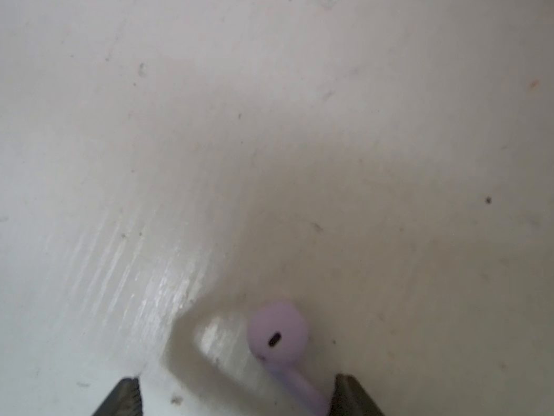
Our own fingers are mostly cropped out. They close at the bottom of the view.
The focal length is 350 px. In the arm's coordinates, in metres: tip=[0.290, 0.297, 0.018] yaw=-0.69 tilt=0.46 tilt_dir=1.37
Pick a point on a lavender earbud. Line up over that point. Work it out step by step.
Lavender earbud: pixel (277, 327)
Where the gripper would land: (239, 376)
Offset right in the image ≈ 0.012 m
Offset up in the image ≈ 0.017 m
Image right, in the arm's axes = (cos(yaw), sin(yaw)) = (cos(-0.69), sin(-0.69)) = (0.771, -0.637)
Image up, in the arm's axes = (-sin(yaw), cos(yaw)) = (0.637, 0.771)
Move = offset right * image right + offset up * image up = 0.012 * (0.771, -0.637) + 0.017 * (0.637, 0.771) = (0.020, 0.005) m
Target = tip + move = (0.290, 0.297) + (0.020, 0.005) = (0.310, 0.302) m
Distance to move = sqrt(0.020^2 + 0.005^2) = 0.021 m
Lined up already (within 0.02 m)? 0.021 >= 0.02, so no
